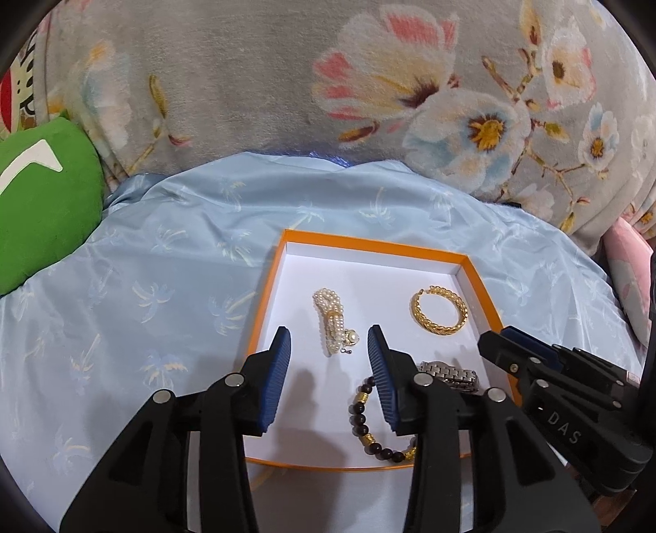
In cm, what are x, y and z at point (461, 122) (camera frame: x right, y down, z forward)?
(19.0, -20.5, 28.0)

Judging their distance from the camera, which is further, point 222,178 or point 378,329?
point 222,178

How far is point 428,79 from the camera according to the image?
0.784 ft

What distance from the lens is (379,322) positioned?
0.213 metres

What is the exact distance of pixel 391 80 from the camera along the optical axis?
0.805 feet

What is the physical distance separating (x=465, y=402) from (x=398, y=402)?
2.4 cm

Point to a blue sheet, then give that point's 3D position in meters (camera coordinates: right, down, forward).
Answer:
(164,254), at (-0.175, -0.012, 0.229)

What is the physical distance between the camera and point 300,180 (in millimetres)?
279

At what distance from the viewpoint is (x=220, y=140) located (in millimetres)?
300

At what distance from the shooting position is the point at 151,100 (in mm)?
229

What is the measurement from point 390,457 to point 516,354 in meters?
0.101

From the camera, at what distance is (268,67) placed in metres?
0.231

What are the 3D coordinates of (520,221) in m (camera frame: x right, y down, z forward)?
(0.348, -0.081, 0.354)

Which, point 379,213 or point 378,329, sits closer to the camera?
point 378,329

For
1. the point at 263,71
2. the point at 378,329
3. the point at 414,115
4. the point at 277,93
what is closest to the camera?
the point at 378,329

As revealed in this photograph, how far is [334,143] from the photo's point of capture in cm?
32.1

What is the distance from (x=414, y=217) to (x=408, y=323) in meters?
0.137

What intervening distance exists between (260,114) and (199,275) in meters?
0.221
